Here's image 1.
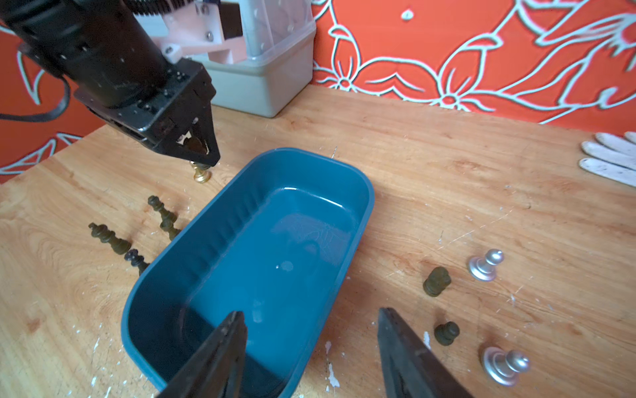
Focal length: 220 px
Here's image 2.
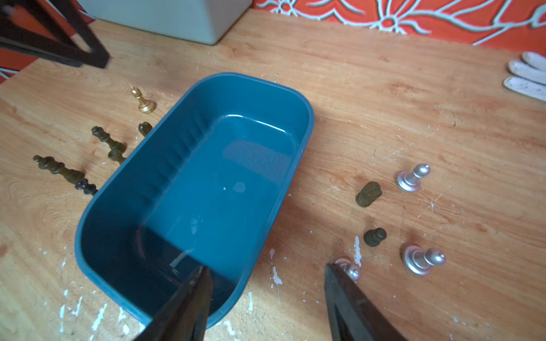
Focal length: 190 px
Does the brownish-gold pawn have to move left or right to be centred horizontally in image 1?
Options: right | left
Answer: left
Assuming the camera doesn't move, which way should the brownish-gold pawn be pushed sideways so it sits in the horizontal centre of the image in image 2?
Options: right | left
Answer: right
